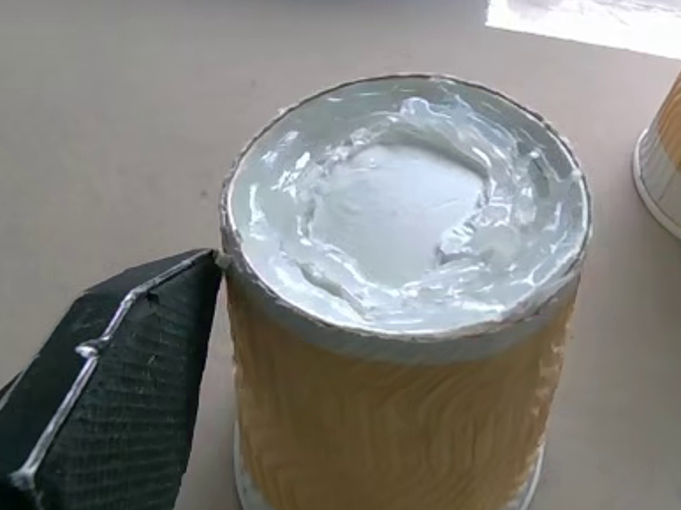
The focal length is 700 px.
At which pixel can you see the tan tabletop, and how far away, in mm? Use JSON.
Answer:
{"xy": [44, 139], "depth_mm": 223}

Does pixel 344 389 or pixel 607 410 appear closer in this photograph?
pixel 344 389

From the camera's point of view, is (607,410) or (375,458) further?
(607,410)

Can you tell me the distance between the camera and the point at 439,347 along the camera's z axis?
3.74 inches

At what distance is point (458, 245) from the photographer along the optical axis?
100 millimetres

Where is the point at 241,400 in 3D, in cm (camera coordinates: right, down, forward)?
(-1.7, 2.5, 12.5)

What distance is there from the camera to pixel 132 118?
0.23 m

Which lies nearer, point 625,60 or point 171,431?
point 171,431

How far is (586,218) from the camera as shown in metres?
0.10

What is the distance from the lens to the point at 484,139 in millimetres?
102

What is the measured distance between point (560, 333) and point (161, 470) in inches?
2.49

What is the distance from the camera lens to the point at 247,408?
12.4cm

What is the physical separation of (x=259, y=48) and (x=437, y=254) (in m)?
0.17

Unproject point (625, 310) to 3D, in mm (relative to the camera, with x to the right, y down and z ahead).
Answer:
(74, 15, 177)

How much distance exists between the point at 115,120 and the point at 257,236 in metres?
0.15

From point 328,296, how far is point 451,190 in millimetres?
23

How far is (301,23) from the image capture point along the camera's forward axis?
10.25 inches

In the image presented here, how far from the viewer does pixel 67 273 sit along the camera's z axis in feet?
0.62
